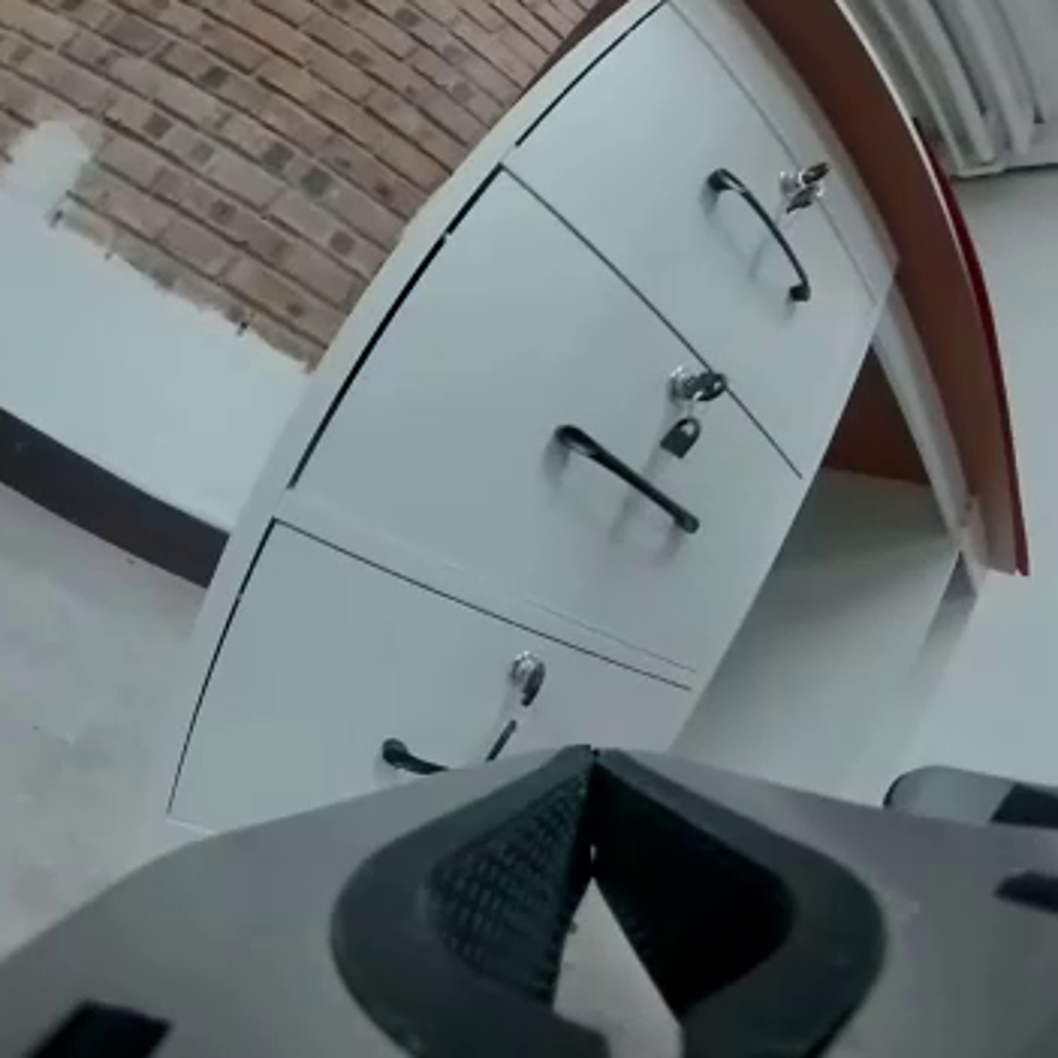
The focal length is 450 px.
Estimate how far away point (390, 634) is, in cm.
20.4
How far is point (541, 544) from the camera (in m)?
0.235
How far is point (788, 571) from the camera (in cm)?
85.4
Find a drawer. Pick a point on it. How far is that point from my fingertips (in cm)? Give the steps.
Where the fingertips would meet: pixel (613, 731), depth ≈ 11.0 cm
Drawer: pixel (516, 336), depth ≈ 20.1 cm
Ahead = object depth − fingertip depth = 20.1 − 11.0 = 9.1 cm
Right of the fingertips ≈ -3.8 cm
Down from the fingertips ≈ -14.0 cm
Straight-line distance = √(ahead² + right² + down²) = √(9.1² + (-3.8)² + (-14.0)²) = 17.1 cm
